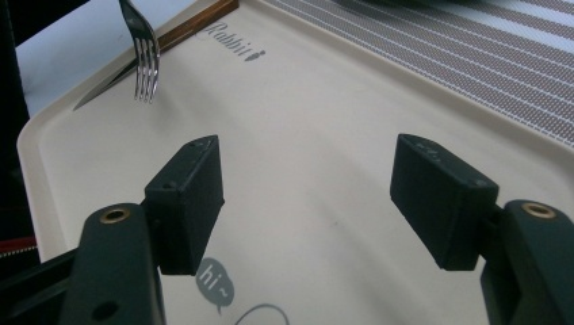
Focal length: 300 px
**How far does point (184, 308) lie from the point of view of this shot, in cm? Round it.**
It's roughly 17 centimeters from the lens.

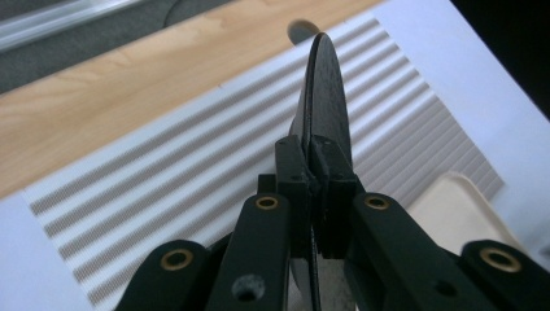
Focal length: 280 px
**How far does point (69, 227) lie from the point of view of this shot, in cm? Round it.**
It's roughly 24 centimeters from the lens.

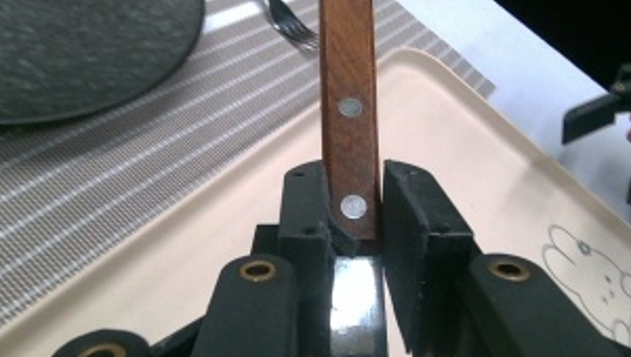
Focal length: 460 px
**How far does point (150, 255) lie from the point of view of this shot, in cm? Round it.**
It's roughly 18 centimeters from the lens.

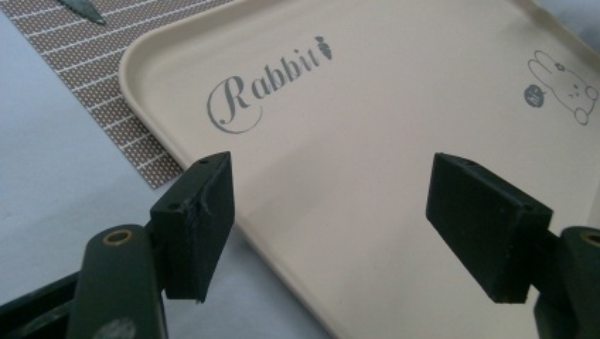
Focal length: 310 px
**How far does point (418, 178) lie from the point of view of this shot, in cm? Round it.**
It's roughly 18 centimeters from the lens.

